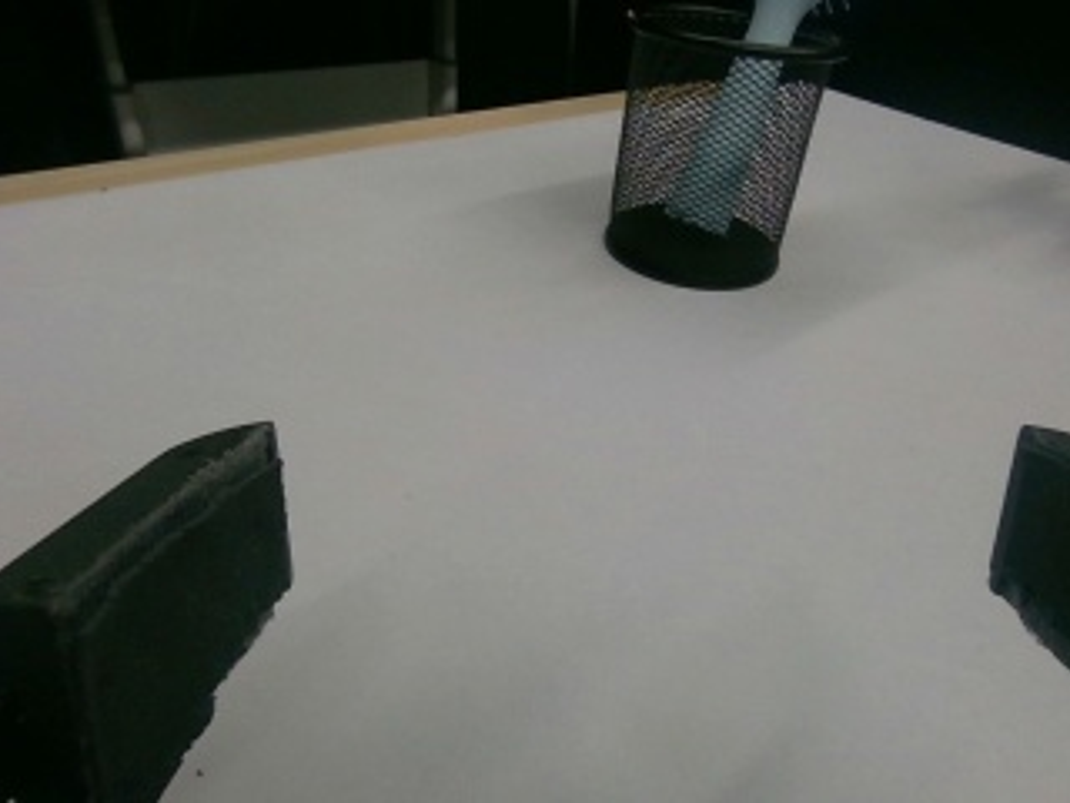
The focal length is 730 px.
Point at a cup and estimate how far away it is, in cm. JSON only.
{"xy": [723, 92], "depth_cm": 26.9}
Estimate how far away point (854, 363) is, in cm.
28.7
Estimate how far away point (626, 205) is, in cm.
31.9
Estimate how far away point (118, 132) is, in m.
1.416
